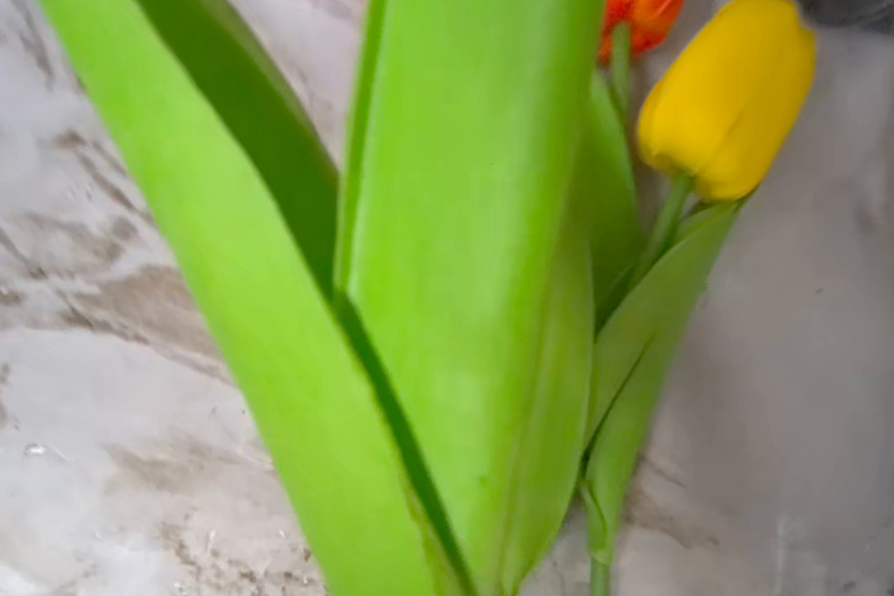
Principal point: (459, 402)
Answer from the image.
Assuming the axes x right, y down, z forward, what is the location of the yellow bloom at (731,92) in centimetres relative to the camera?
(6.2, -6.4, 16.1)

